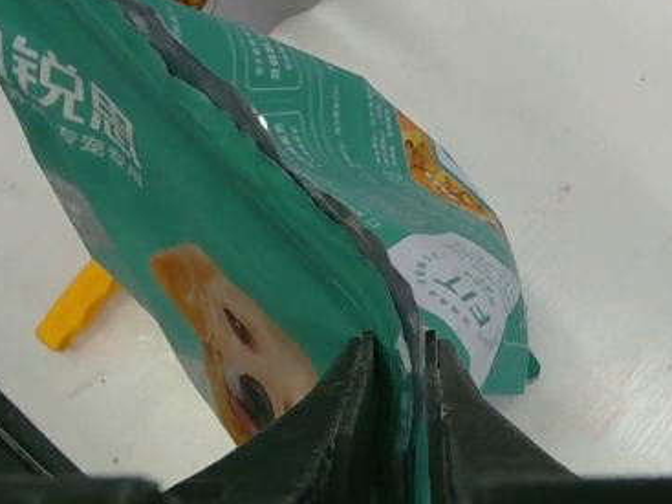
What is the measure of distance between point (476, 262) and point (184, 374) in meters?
0.308

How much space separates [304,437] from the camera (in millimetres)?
96

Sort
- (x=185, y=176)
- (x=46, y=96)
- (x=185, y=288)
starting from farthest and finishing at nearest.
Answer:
(x=185, y=288)
(x=46, y=96)
(x=185, y=176)

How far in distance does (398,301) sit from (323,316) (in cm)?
3.4

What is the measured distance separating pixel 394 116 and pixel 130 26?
6.99 inches

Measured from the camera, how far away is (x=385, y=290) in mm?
140

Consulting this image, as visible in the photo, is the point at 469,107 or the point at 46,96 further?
the point at 469,107

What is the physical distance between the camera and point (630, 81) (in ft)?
1.560

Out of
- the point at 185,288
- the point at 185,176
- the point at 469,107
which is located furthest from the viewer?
the point at 469,107

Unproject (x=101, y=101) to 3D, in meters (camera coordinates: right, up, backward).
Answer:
(-0.059, 0.038, -0.193)

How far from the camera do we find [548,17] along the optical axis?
493 millimetres

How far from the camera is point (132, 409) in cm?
50.4

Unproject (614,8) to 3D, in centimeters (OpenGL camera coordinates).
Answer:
(19.5, 17.2, -48.5)

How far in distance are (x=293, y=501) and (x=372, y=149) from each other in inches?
9.30

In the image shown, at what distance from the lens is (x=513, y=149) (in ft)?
1.586

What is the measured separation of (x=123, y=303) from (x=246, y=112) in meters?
0.393

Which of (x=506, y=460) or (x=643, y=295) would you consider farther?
(x=643, y=295)

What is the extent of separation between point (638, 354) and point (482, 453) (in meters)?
0.406

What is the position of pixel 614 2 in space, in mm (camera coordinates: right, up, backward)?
(196, 176, -486)

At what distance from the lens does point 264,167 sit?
0.481 ft

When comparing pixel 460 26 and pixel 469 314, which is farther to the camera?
pixel 460 26

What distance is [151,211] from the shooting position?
217mm

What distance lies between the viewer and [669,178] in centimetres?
46.1
